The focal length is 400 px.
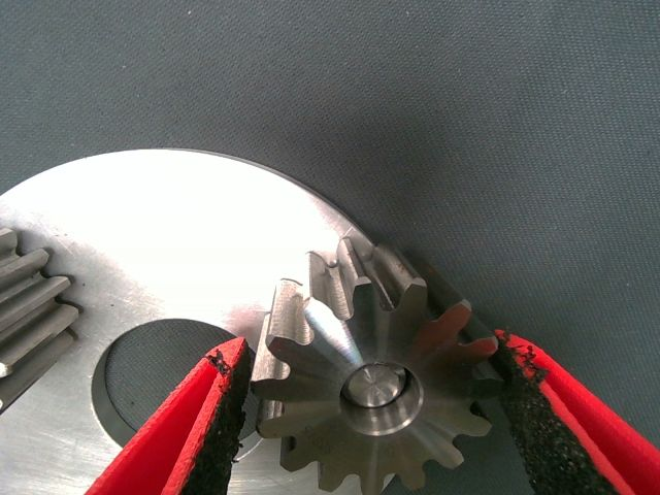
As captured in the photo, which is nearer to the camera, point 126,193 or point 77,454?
point 126,193

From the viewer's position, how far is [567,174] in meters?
0.107

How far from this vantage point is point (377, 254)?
0.316 ft

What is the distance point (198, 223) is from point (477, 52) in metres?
0.080

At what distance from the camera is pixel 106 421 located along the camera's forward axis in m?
0.114

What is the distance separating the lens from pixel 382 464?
0.274 feet

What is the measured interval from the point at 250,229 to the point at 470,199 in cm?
5.9

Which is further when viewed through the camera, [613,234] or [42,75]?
[613,234]

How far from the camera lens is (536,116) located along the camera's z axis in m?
0.101

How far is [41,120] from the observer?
3.68 inches

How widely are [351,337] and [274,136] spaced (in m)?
0.053

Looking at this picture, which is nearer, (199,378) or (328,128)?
(199,378)

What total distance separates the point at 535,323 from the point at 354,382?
67mm

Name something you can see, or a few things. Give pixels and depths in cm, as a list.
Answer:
- smaller gear [371, 392]: 8.3 cm
- round silver plate [155, 237]: 9.6 cm

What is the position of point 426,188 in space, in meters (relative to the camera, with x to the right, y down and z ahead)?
(0.024, -0.014, 0.105)

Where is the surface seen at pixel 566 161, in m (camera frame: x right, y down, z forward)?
(0.062, -0.022, 0.106)

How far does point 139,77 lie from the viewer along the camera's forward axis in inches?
3.65

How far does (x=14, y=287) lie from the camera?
0.087 m
